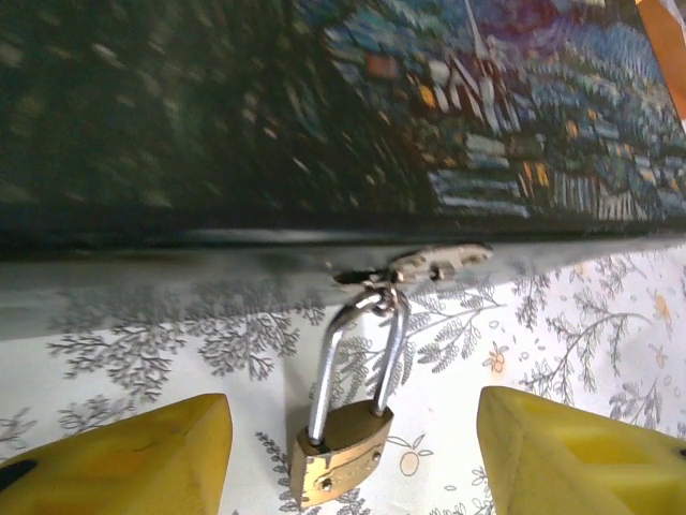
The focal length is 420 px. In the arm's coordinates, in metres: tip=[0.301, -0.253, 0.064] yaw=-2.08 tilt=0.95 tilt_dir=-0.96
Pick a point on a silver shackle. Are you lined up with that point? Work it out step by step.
Silver shackle: pixel (372, 299)
Going straight down, the gripper lands at: (313, 412)
Error right in the picture ≈ -0.002 m
Error up in the picture ≈ 0.023 m
Picture right, in the arm's axes = (cos(yaw), sin(yaw)) = (cos(-2.08), sin(-2.08)) = (-0.487, -0.873)
Picture up, in the arm's axes = (-sin(yaw), cos(yaw)) = (0.873, -0.487)
Move = error right × picture right + error up × picture up = -0.002 × (-0.487, -0.873) + 0.023 × (0.873, -0.487) = (0.021, -0.009) m
Target = tip + move = (0.301, -0.253) + (0.021, -0.009) = (0.322, -0.262) m
Distance to move = √(0.021² + (-0.009)²) = 0.023 m
Lined up (within 0.02 m)? 0.023 ≥ 0.02, so no
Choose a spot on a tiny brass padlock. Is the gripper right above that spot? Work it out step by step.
Tiny brass padlock: pixel (339, 450)
Going straight down, the gripper lands at: (313, 412)
Error right in the picture ≈ 0.008 m
Error up in the picture ≈ -0.010 m
Picture right, in the arm's axes = (cos(yaw), sin(yaw)) = (cos(-2.08), sin(-2.08)) = (-0.487, -0.873)
Picture up, in the arm's axes = (-sin(yaw), cos(yaw)) = (0.873, -0.487)
Move = error right × picture right + error up × picture up = 0.008 × (-0.487, -0.873) + (-0.010) × (0.873, -0.487) = (-0.013, -0.002) m
Target = tip + move = (0.301, -0.253) + (-0.013, -0.002) = (0.288, -0.255) m
Distance to move = √((-0.013)² + (-0.002)²) = 0.013 m
Lined up (within 0.02 m)? 0.013 < 0.02, so yes
